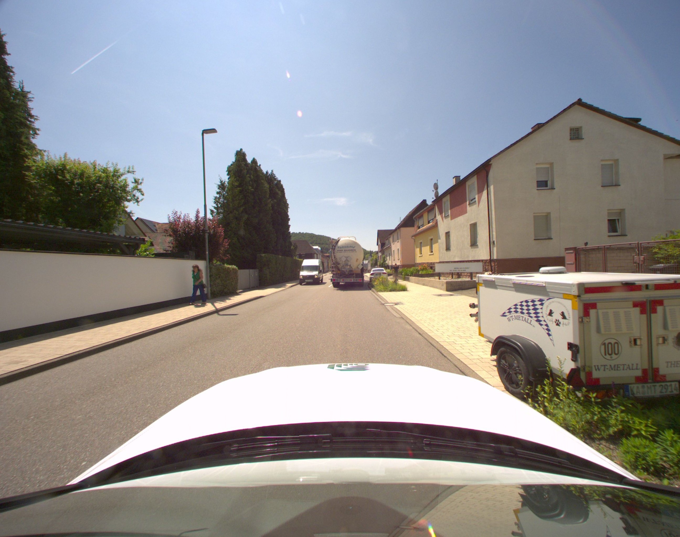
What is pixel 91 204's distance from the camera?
11422 mm

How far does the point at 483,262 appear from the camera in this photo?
15378 mm

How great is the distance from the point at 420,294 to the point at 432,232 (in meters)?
13.4

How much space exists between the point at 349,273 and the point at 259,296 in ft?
22.6

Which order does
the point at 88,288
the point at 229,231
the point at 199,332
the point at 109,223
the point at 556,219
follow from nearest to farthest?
1. the point at 199,332
2. the point at 88,288
3. the point at 109,223
4. the point at 556,219
5. the point at 229,231

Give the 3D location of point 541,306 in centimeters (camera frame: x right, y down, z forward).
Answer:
(209, 42, 270)

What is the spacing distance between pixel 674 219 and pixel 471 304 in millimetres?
20292

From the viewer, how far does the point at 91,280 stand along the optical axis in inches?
272

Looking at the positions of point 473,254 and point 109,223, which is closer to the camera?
point 109,223

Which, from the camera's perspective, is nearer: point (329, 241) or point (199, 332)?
point (199, 332)

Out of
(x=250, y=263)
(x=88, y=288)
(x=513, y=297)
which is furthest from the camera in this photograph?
(x=250, y=263)

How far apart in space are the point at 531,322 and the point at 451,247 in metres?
18.7

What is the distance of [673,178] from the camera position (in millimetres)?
14657

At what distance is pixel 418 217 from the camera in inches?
1166

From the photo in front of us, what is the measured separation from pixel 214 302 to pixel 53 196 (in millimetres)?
10349

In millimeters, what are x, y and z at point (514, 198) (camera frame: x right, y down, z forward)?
(9374, -3735, 14081)

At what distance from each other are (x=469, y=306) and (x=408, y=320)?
9.76 ft

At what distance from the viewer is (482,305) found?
3810 mm

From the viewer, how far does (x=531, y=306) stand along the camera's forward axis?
284 centimetres

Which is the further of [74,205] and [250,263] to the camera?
[250,263]

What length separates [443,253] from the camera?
22.0 metres

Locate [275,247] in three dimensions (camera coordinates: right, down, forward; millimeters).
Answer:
(-7469, -2077, 27413)

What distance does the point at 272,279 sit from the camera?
23.1 metres
